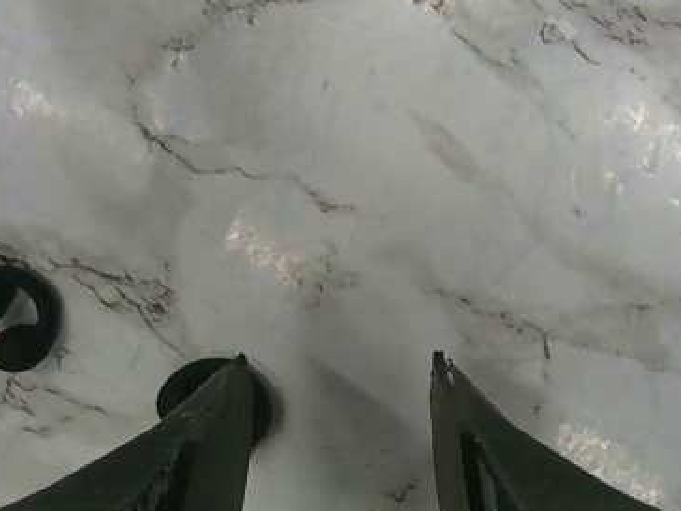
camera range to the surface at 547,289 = 0.163 m
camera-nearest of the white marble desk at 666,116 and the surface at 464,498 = the surface at 464,498
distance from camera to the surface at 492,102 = 0.158 m
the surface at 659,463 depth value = 0.165 m
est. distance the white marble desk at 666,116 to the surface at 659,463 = 0.079 m
